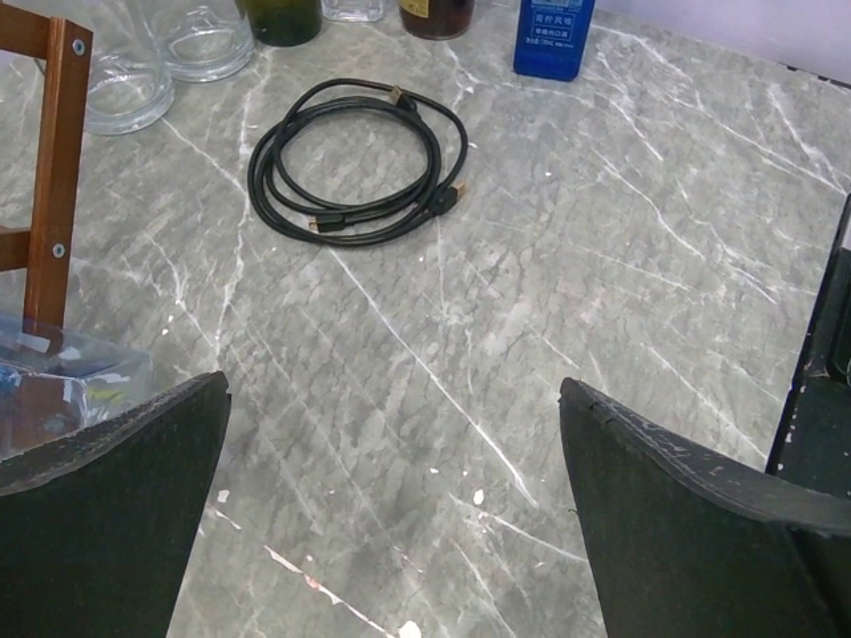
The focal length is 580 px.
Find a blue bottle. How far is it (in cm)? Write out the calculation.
Position in the image: (552, 33)
Edge pixels: (517, 32), (585, 41)
Span in pixels = √((585 - 517)² + (41 - 32)²) = 69 px
Real span ≈ 5.9 cm
Depth = focal length × real span / span in pixels = 580 × 5.9 / 69 = 49.6 cm
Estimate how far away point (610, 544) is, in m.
0.109
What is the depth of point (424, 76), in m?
0.529
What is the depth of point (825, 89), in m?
0.525
